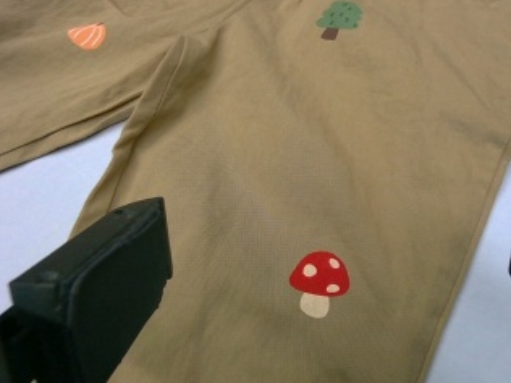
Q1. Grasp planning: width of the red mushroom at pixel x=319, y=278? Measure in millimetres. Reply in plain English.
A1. For the red mushroom at pixel x=319, y=278, the width is 25 mm.

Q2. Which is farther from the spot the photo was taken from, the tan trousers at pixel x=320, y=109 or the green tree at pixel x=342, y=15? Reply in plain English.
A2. Between the tan trousers at pixel x=320, y=109 and the green tree at pixel x=342, y=15, the object deeper in the scene is the green tree.

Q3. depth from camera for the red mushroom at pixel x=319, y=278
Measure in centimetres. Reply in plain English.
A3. The camera is separated from the red mushroom at pixel x=319, y=278 by 14.4 cm.

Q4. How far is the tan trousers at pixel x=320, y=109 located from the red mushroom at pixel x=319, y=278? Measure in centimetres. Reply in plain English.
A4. As the crow flies, the tan trousers at pixel x=320, y=109 to the red mushroom at pixel x=319, y=278 is 9.7 cm.

